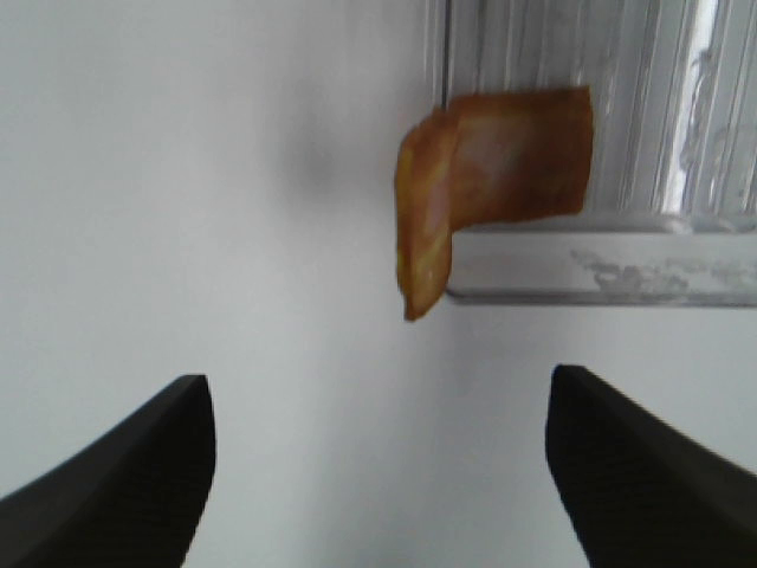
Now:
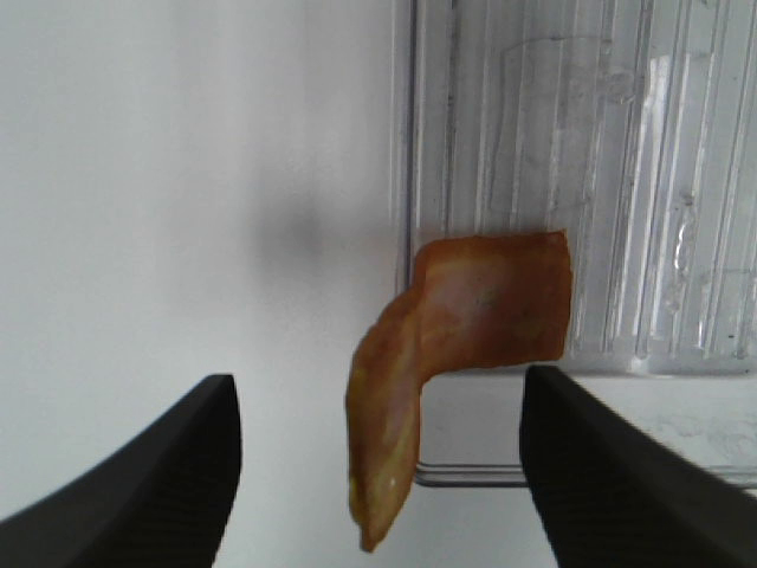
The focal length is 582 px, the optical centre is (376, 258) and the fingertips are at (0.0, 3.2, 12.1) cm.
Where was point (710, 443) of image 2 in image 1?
[713, 277]
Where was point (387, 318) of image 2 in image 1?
[429, 121]
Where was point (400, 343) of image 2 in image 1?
[438, 153]
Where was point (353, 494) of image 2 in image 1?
[400, 265]
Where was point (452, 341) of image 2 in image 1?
[479, 195]
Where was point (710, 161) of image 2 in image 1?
[729, 16]
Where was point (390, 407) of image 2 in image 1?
[430, 204]
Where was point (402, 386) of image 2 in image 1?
[439, 194]
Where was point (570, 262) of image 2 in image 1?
[592, 119]
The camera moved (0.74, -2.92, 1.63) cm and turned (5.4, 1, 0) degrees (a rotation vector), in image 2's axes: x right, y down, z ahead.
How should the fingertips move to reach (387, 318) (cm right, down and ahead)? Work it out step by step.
In image 1: (429, 121)
Lens distortion: small
Corrected for the turn = (429, 121) rotated by (-5.4, -1, 0) degrees = (418, 178)
Parallax in y = 178 − 318 = -140 px
Pixels from centre = 178 − 258 = -80 px
Depth = (focal length × move down − pixels from centre × move ahead) / parallax = (582 × (-2.92) − (-80) × 1.63) / (-140) = (-1699.44 − (-130.4)) / (-140) = -1569.04 / (-140) = 11.2 cm
Right of the camera = (x − centre x) × depth / focal length = (387 − 376) × 11.2 / 582 = 0.2 cm
Down from the camera = (y − centre y) × depth / focal length = (318 − 258) × 11.2 / 582 = 1.2 cm
Offset = (right, down, depth) − fingertips = (0.2, 1.2, 11.2) − (0.0, 3.2, 12.1) = (0.2, -2.0, -0.9) cm
Would closing now pinch that exact spot? no
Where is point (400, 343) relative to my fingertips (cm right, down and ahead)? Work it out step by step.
In image 1: (438, 153)
Lens distortion: small
Corrected for the turn = (438, 153) rotated by (-5.4, -1, 0) degrees = (427, 209)
Parallax in y = 209 − 343 = -134 px
Pixels from centre = 209 − 258 = -49 px
Depth = (focal length × move down − pixels from centre × move ahead) / parallax = (582 × (-2.92) − (-49) × 1.63) / (-134) = (-1699.44 − (-79.87)) / (-134) = -1619.57 / (-134) = 12.1 cm
Right of the camera = (x − centre x) × depth / focal length = (400 − 376) × 12.1 / 582 = 0.5 cm
Down from the camera = (y − centre y) × depth / focal length = (343 − 258) × 12.1 / 582 = 1.8 cm
Offset = (right, down, depth) − fingertips = (0.5, 1.8, 12.1) − (0.0, 3.2, 12.1) = (0.5, -1.4, 0.0) cm
Would closing now pinch that exact spot? maybe
